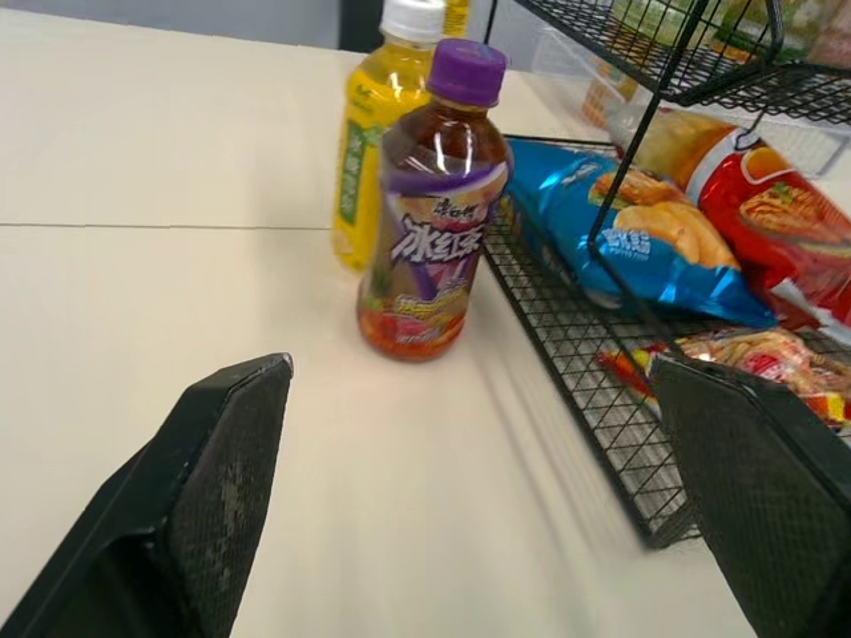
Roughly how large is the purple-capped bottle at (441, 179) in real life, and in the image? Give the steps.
True span: about 15.4 cm
Edge pixels: (413, 362), (464, 40)
Apparent span = sqrt((464 - 413)^2 + (362 - 40)^2) = 326 px
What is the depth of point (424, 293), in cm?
25.1
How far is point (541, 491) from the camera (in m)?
0.241
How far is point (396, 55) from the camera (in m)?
0.260
